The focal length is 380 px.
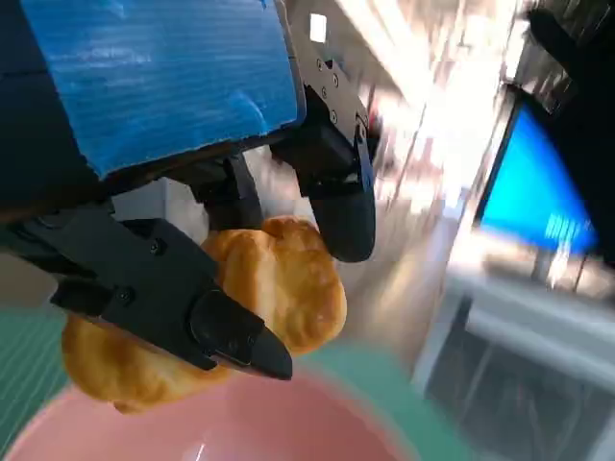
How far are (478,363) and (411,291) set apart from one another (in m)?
1.041

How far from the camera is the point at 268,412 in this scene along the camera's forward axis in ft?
0.880

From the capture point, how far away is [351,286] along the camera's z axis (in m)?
2.377

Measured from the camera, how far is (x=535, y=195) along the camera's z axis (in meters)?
1.016

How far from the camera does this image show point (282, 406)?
0.875 feet

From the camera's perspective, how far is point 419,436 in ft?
1.144

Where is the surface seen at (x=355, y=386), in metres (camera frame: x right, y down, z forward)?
(0.052, 0.163, 0.399)

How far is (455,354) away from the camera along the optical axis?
1333mm

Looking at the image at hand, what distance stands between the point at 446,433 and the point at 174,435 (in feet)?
0.848

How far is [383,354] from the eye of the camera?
1.590 ft

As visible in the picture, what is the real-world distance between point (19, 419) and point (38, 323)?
0.388ft

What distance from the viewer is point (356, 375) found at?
0.419m

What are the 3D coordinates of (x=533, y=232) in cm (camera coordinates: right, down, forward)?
(62.7, 0.0, 103.0)

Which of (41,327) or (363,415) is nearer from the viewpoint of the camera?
(363,415)

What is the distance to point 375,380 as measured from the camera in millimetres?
420

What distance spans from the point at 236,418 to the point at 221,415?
11 mm

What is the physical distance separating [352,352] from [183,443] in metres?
0.257

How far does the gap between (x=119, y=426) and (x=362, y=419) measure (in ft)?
0.485

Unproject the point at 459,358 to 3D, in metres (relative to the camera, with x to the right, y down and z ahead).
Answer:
(0.544, 0.446, 1.328)
